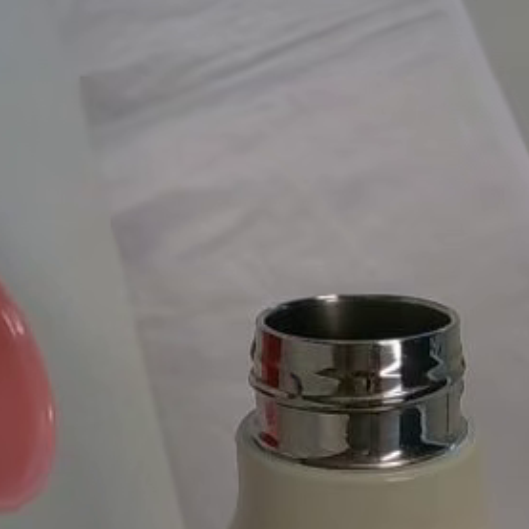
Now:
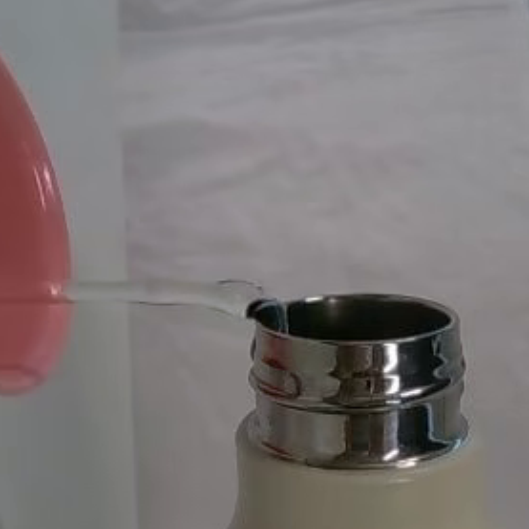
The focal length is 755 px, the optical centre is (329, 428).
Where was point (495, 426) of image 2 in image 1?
[517, 415]
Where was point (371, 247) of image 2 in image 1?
[362, 270]
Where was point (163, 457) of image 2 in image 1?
[209, 511]
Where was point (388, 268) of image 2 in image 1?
[383, 286]
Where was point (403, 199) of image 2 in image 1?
[383, 218]
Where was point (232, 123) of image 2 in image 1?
[209, 185]
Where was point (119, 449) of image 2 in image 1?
[163, 514]
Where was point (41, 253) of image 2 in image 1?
[20, 377]
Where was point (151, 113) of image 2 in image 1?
[134, 194]
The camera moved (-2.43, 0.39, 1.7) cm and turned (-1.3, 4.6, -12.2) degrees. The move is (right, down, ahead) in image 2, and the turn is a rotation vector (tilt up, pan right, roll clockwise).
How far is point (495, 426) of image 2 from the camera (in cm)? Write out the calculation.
In image 1: (517, 415)
Lens distortion: small
Without the rotation = (517, 415) rotated by (1.3, -4.6, 12.2) degrees = (455, 431)
Shift in x = 455 − 495 = -40 px
Pixels from centre = 455 − 329 = 126 px
Depth = (focal length × move right − pixels from centre × move ahead) / shift = (755 × (-2.43) − 126 × 1.7) / (-40) = (-1834.65 − 214.2) / (-40) = -2048.85 / (-40) = 51.2 cm
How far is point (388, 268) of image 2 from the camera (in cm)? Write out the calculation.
In image 1: (383, 286)
Lens distortion: small
Without the rotation = (383, 286) rotated by (1.3, -4.6, 12.2) degrees = (353, 277)
Shift in x = 353 − 388 = -35 px
Pixels from centre = 353 − 329 = 24 px
Depth = (focal length × move right − pixels from centre × move ahead) / shift = (755 × (-2.43) − 24 × 1.7) / (-35) = (-1834.65 − 40.8) / (-35) = -1875.45 / (-35) = 53.6 cm
